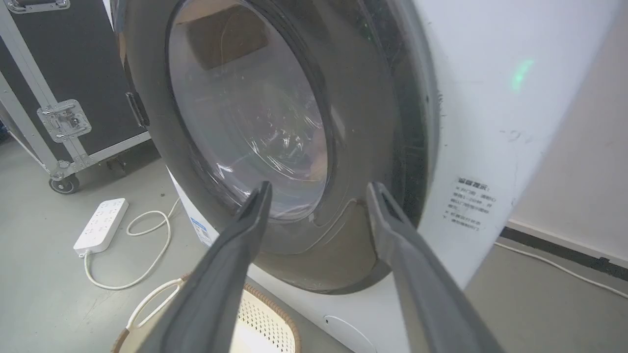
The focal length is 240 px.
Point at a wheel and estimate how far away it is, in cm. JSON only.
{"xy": [66, 187], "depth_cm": 97.6}
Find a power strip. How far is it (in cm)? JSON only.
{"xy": [96, 236], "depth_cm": 75.8}
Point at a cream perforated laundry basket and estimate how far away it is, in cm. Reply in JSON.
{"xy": [265, 331], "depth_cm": 51.1}
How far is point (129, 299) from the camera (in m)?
0.611
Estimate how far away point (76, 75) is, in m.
0.796
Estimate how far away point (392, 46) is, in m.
0.138
